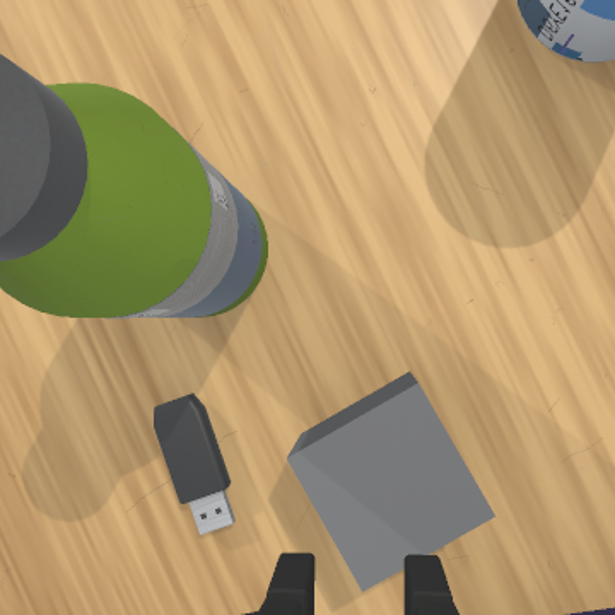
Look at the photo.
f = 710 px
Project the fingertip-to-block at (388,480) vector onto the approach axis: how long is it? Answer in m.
The block at (388,480) is 0.07 meters ahead.
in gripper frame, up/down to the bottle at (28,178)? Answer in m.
Nudge it 0.07 meters up.
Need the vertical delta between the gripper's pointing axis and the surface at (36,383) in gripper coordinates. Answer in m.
Offset is 0.03 meters up.
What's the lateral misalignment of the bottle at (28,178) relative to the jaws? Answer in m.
Maybe 0.05 meters left.
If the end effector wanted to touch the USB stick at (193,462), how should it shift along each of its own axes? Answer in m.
0.06 meters left, 0.00 meters up and 0.10 meters forward from the fingertips.
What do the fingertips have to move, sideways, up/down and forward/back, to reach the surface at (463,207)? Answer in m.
Roughly 0.04 meters right, 0.09 meters up and 0.11 meters forward.
